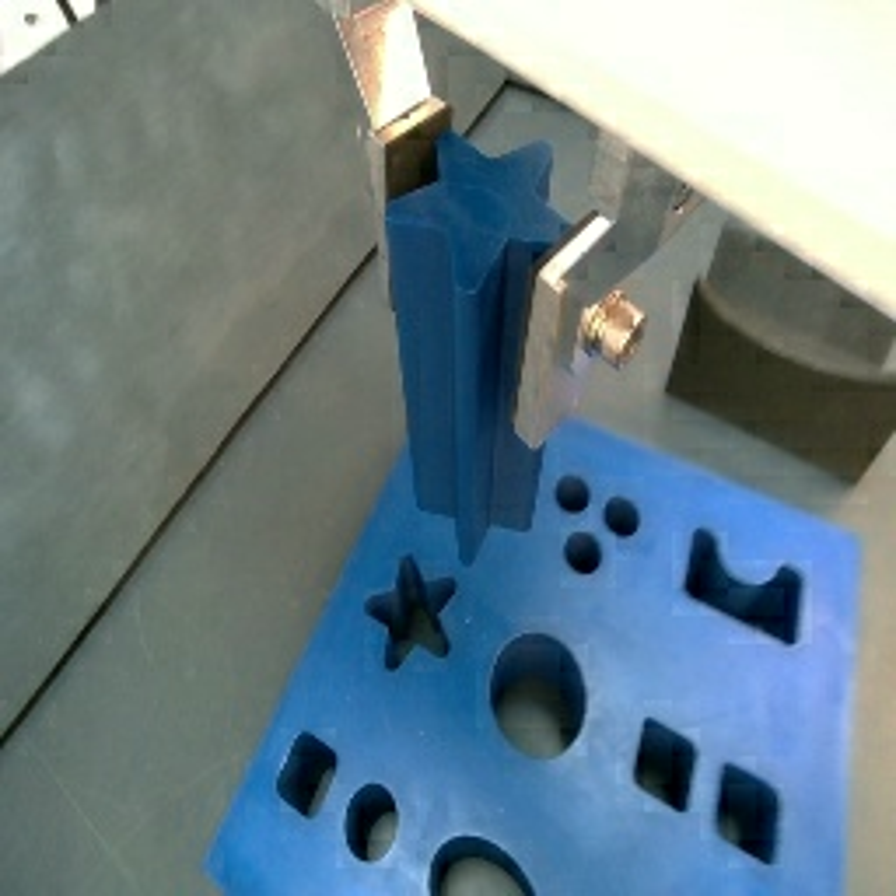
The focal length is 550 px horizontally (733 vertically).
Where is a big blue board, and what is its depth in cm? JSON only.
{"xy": [687, 631], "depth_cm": 25.1}
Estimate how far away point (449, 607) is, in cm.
26.8
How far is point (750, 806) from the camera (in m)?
0.23
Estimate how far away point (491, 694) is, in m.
0.25
